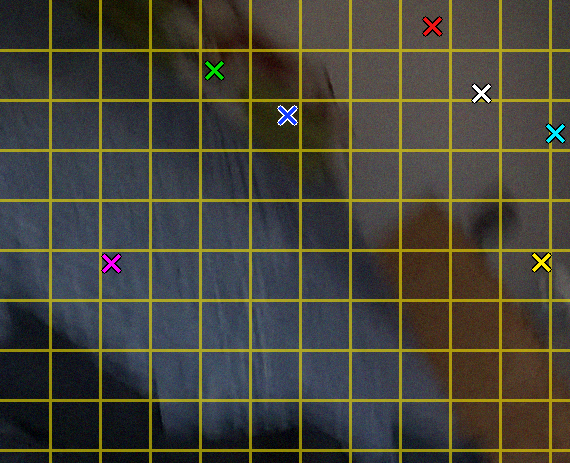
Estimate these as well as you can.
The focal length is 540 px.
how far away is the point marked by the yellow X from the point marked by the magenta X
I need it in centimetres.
193 centimetres
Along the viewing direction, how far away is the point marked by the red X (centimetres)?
193 centimetres
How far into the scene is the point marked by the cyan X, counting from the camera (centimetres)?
200 centimetres
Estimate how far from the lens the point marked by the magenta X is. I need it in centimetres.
54 centimetres
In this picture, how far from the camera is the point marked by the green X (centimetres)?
150 centimetres
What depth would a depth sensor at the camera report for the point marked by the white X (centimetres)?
198 centimetres
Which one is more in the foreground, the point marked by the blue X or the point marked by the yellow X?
The point marked by the blue X
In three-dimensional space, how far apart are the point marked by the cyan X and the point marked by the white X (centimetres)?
36 centimetres
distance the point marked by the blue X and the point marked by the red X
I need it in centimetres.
81 centimetres
